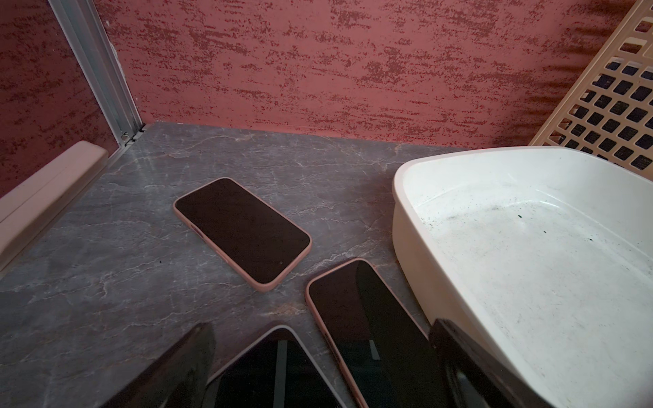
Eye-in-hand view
Relative to my fingertips, how far to the side is the box @ [531, 279]?
=> 227 millimeters right, approximately.
How far forward must the end effector still travel before its fingertips draw even with the box @ [531, 279]?
=> 125 millimeters or so.
